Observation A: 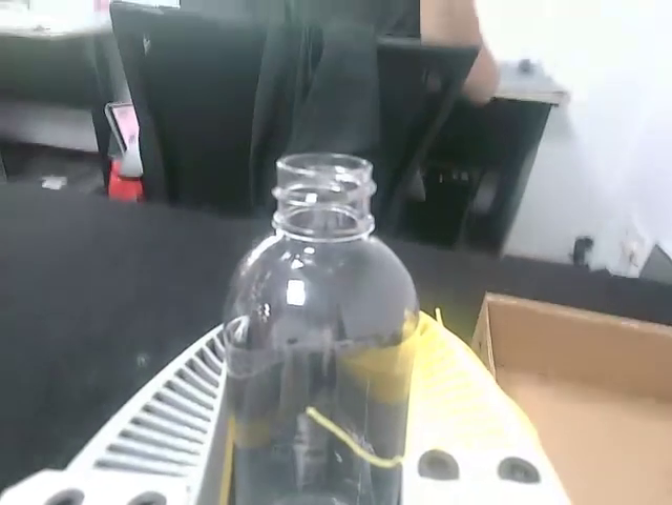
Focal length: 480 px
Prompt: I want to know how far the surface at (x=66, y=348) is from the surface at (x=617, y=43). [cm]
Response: 180.4 centimetres.

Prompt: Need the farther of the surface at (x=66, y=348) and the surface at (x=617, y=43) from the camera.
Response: The surface at (x=617, y=43).

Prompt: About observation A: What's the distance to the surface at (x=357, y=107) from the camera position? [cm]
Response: 58.4 centimetres.

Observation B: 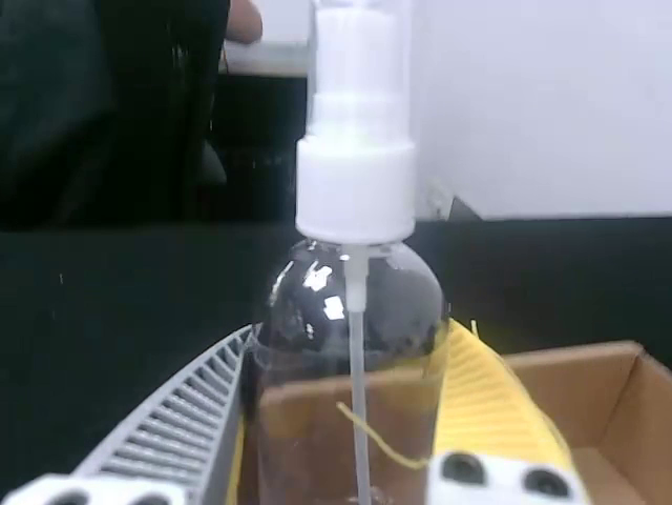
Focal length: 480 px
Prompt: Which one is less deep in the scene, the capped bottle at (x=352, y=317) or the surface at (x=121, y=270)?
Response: The capped bottle at (x=352, y=317).

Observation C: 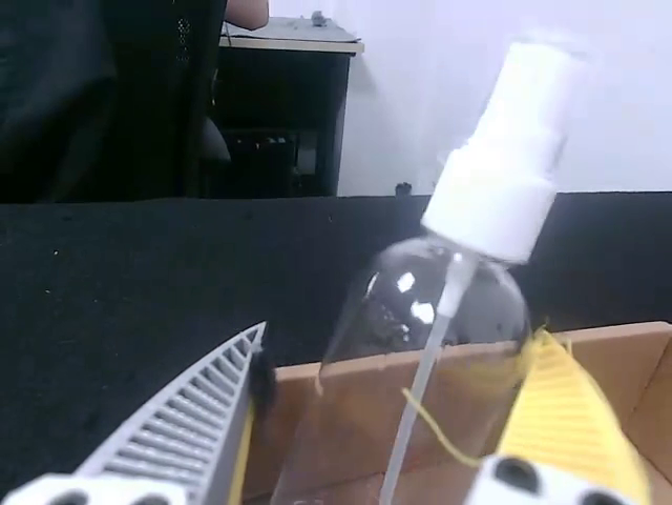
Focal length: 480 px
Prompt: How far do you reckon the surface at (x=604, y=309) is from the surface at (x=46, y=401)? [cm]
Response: 29.2 centimetres.

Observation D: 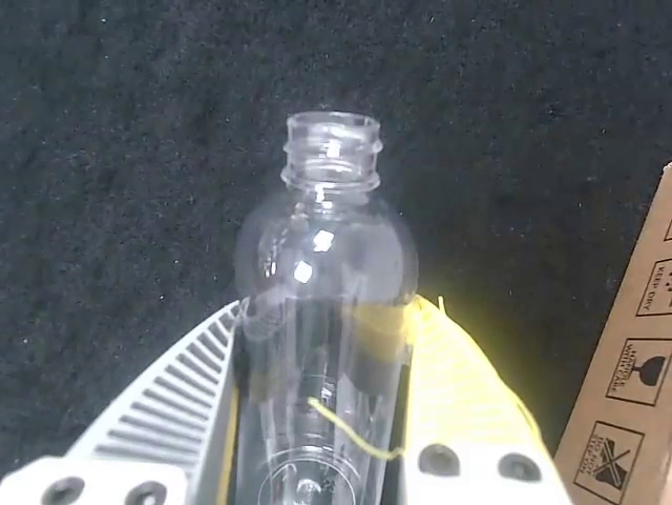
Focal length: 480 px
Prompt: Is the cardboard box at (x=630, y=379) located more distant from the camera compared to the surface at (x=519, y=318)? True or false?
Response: False.

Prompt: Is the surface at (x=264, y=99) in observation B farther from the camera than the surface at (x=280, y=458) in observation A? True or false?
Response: True.

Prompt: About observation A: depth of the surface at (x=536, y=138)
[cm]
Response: 171.1 centimetres.

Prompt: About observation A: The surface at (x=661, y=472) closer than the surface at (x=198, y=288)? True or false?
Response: True.

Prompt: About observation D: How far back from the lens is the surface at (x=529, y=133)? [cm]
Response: 19.8 centimetres.

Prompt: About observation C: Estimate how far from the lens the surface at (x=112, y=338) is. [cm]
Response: 22.6 centimetres.

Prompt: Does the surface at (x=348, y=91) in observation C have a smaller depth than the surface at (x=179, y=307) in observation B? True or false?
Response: False.

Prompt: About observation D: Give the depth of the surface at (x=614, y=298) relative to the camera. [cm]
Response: 18.8 centimetres.

